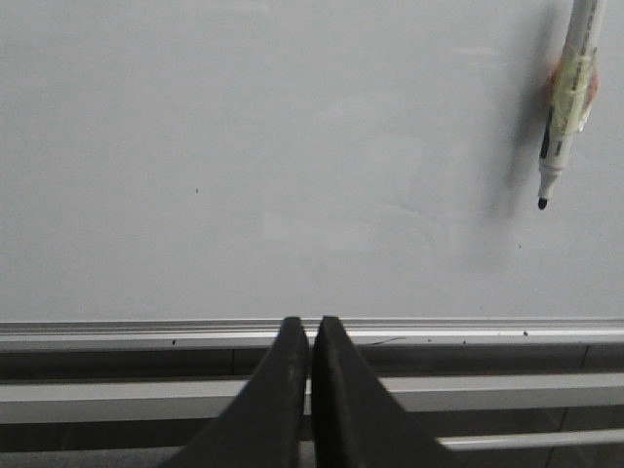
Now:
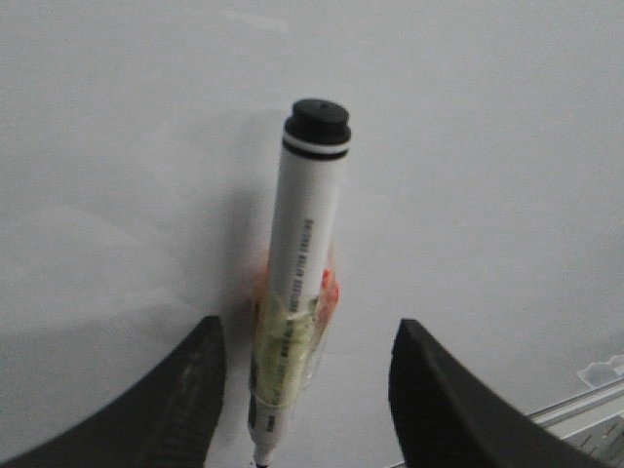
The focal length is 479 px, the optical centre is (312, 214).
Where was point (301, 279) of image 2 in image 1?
[589, 32]
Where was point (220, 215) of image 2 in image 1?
[540, 10]
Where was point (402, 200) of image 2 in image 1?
out of view
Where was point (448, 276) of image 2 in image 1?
out of view
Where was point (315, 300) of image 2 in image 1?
[594, 51]
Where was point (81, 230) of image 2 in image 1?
[480, 6]
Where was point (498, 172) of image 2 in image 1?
out of view
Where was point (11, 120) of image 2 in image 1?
out of view
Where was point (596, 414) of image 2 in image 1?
out of view
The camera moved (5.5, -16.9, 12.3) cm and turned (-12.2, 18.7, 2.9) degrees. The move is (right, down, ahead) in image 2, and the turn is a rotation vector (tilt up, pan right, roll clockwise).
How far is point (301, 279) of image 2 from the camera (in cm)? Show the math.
Match in image 1: (589, 32)
Lens distortion: small
Corrected for the turn = (589, 32) rotated by (12.2, -18.7, -2.9) degrees = (414, -75)
Disparity in y = -75 - 279 = -354 px
Pixels from centre = -75 - 214 = -289 px
Depth = (focal length · move down - pixels from centre · move ahead) / disparity = (479 · (-16.9) - (-289) · 12.3) / (-354) = (-8095.1 - (-3554.7)) / (-354) = -4540.4 / (-354) = 12.8 cm
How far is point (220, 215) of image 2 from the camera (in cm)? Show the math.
Match in image 1: (540, 10)
Lens distortion: small
Corrected for the turn = (540, 10) rotated by (12.2, -18.7, -2.9) degrees = (371, -105)
Disparity in y = -105 - 215 = -320 px
Pixels from centre = -105 - 214 = -319 px
Depth = (focal length · move down - pixels from centre · move ahead) / disparity = (479 · (-16.9) - (-319) · 12.3) / (-320) = (-8095.1 - (-3923.7)) / (-320) = -4171.4 / (-320) = 13.0 cm
